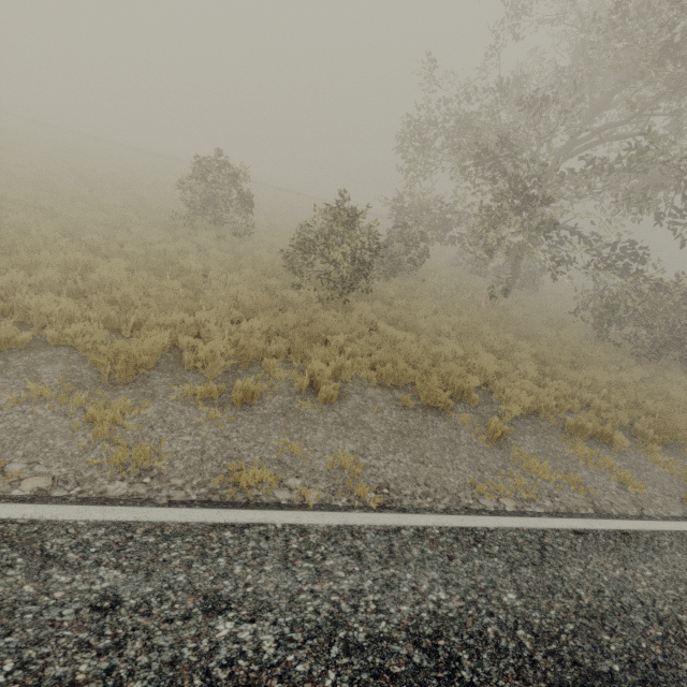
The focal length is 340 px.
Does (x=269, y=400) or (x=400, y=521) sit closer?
(x=400, y=521)

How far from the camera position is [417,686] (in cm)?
272

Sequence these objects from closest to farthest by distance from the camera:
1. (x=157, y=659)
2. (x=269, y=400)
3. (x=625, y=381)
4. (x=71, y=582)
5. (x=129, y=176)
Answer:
(x=157, y=659) < (x=71, y=582) < (x=269, y=400) < (x=625, y=381) < (x=129, y=176)

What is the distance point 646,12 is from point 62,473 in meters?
17.7

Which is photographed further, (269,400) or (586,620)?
(269,400)

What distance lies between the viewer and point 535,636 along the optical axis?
3.31m

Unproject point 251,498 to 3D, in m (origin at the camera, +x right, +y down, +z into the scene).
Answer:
(-1.05, 1.78, 3.94)

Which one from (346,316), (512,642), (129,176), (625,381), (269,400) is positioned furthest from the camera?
(129,176)

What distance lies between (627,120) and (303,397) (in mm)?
15528

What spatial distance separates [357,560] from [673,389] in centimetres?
1313

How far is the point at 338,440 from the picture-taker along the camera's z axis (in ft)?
17.6

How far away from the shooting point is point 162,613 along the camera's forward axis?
2.74 metres

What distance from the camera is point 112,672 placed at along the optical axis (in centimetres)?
237

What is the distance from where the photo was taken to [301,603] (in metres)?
3.05

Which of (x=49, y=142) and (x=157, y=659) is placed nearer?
(x=157, y=659)

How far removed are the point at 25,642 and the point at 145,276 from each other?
762 centimetres

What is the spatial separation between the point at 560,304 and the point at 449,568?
2092cm

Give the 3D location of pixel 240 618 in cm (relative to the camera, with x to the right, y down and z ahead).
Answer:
(-85, 227, 284)

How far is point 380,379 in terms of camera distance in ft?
24.2

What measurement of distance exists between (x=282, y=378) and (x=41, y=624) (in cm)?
432

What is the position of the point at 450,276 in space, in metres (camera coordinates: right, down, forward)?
(5.91, -3.71, 19.02)

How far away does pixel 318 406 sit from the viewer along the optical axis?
19.7ft
